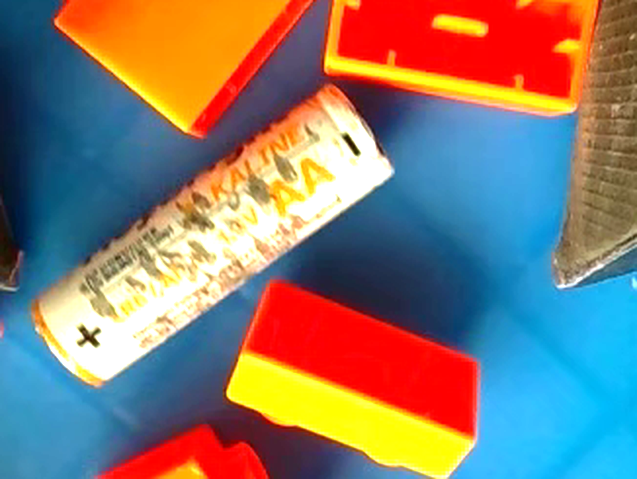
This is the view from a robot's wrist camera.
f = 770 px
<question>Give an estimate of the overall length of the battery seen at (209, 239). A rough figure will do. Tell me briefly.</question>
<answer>I make the battery seen at (209, 239) about 0.05 m.</answer>
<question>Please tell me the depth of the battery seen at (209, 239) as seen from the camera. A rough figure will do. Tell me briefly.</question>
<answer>Somewhere near 0.10 m.</answer>
